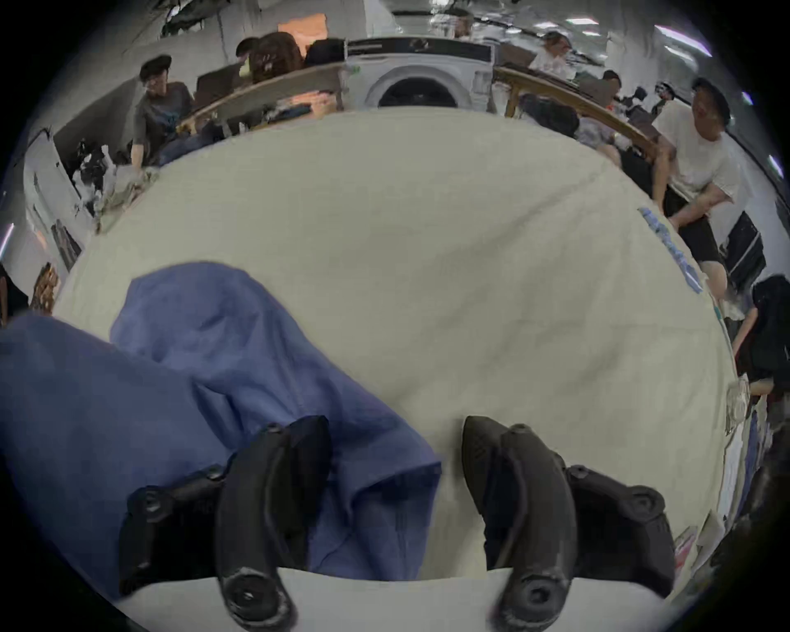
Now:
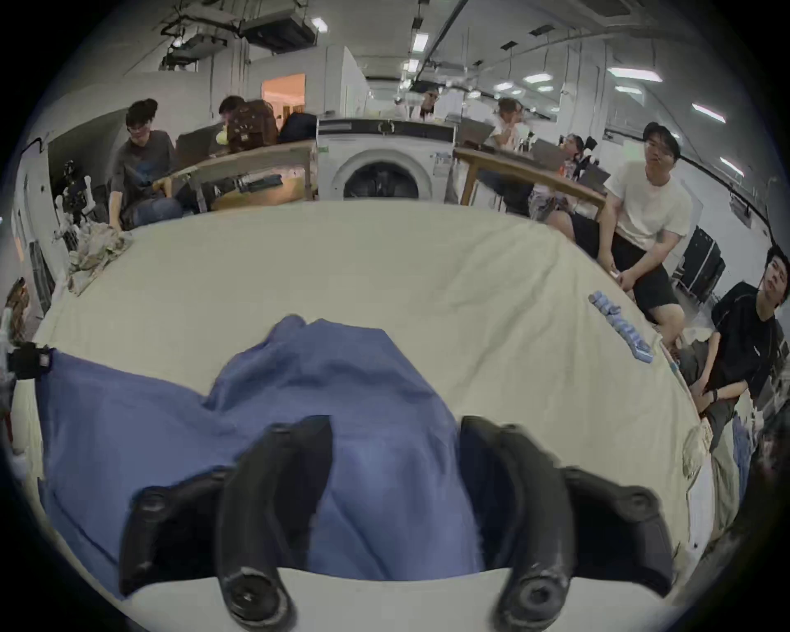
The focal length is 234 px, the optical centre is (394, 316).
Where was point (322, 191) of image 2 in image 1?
[355, 109]
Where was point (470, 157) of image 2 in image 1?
[512, 77]
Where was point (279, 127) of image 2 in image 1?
[304, 55]
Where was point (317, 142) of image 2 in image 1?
[347, 63]
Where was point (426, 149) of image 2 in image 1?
[464, 66]
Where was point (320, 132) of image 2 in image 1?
[349, 53]
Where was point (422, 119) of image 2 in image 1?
[458, 39]
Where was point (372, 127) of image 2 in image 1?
[404, 46]
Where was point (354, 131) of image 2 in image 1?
[385, 50]
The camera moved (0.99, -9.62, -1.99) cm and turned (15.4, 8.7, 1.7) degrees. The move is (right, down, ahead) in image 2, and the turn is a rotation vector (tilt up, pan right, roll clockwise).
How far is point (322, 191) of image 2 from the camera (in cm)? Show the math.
Same point in image 1: (355, 109)
Lens distortion: too large to triangulate
Estimated depth: about 93.7 cm
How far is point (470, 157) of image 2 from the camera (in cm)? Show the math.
Same point in image 1: (512, 77)
Lens distortion: too large to triangulate
Estimated depth: about 81.7 cm
